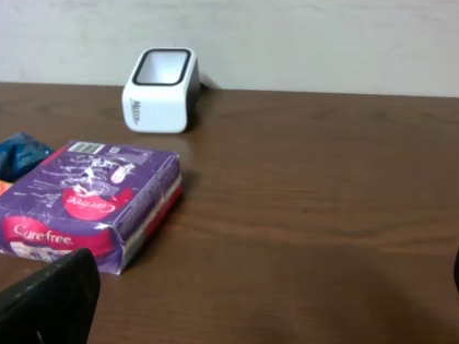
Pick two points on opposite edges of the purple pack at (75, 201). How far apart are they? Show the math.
Real size: about 12.9 cm
Edge pixels: (8, 190), (163, 216)
Apparent size = sqrt((163 - 8)^2 + (216 - 190)^2) = 157 px
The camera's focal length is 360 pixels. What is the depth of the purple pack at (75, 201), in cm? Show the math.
Depth = focal length * real size / apparent size = 360 * 12.9 / 157 = 29.6 cm
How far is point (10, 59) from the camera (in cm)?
63.8
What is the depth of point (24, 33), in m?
0.609
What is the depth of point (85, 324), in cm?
8.9
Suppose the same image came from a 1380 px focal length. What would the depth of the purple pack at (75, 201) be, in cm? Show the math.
Depth = focal length * real size / apparent size = 1380 * 12.9 / 157 = 113.4 cm
